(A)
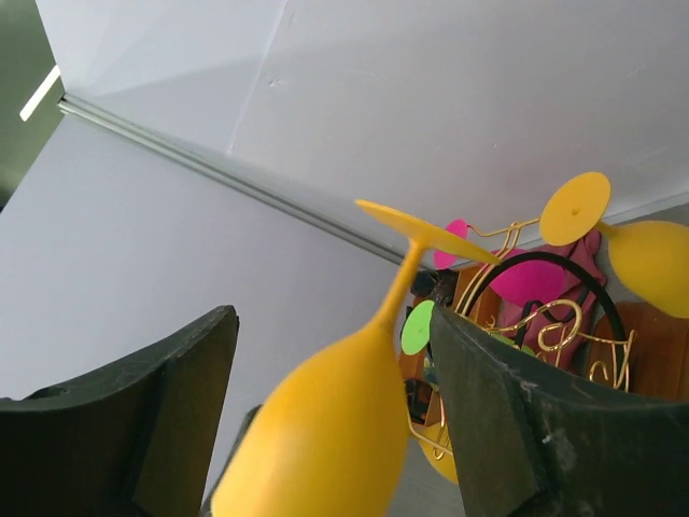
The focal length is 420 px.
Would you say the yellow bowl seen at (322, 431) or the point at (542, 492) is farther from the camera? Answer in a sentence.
Of the yellow bowl seen at (322, 431) and the point at (542, 492), the one sitting further away is the yellow bowl seen at (322, 431).
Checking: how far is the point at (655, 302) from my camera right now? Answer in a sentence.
From where the picture was taken, the point at (655, 302) is about 16.0 in away.
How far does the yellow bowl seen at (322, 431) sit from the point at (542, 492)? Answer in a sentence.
From the point at (542, 492) to the yellow bowl seen at (322, 431) it is 5.0 in.
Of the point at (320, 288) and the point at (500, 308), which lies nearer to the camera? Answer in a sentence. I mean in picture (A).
Weighing the point at (320, 288) against the point at (500, 308) for camera distance, the nearer is the point at (500, 308).
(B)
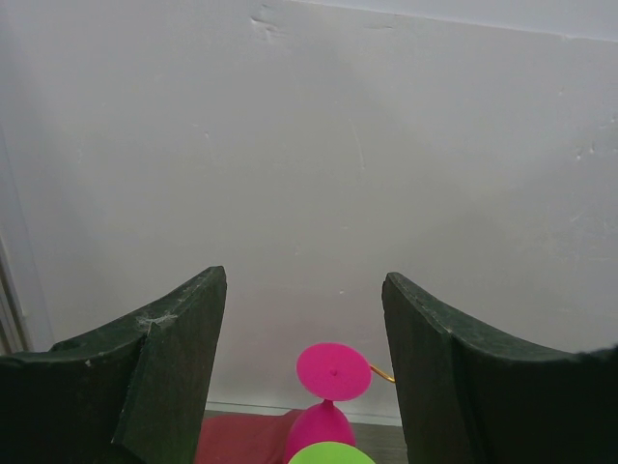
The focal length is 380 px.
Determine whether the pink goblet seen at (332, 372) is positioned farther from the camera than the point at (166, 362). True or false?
true
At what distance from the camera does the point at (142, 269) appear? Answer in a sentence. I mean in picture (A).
The point at (142, 269) appears at a camera distance of 34.7 in.
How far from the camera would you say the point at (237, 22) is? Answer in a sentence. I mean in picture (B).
Seen from the camera, the point at (237, 22) lies at a depth of 15.6 in.
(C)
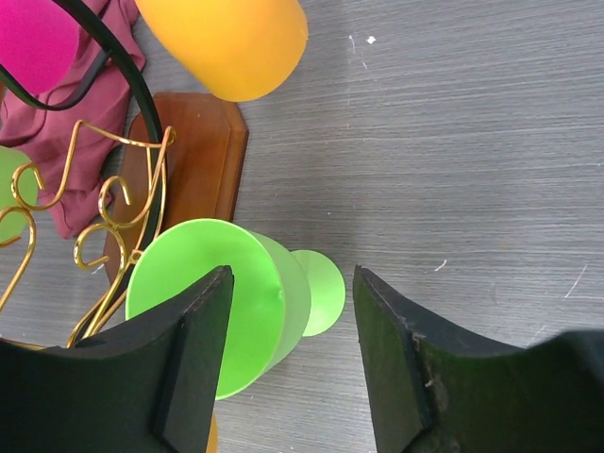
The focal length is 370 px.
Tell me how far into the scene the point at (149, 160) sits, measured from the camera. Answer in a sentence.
Relative to the camera, the point at (149, 160) sits at a depth of 13.6 in.
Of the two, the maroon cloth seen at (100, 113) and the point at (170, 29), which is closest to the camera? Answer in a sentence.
When the maroon cloth seen at (100, 113) and the point at (170, 29) are compared by distance to the camera, the closer is the point at (170, 29).
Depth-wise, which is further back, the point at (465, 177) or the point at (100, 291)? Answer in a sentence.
Of the point at (465, 177) and the point at (100, 291), the more distant from the viewpoint is the point at (100, 291).
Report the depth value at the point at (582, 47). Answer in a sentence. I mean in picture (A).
The estimated depth of the point at (582, 47) from the camera is 17.6 in.
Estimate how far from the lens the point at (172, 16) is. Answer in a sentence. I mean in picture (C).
The camera sees the point at (172, 16) at a depth of 7.2 in.
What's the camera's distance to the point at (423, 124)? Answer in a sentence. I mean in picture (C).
The point at (423, 124) sits 12.2 in from the camera.
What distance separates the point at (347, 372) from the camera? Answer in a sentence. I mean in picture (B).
By my estimate, the point at (347, 372) is 14.8 in from the camera.
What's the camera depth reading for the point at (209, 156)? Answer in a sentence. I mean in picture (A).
In camera coordinates, the point at (209, 156) has a depth of 36.8 in.
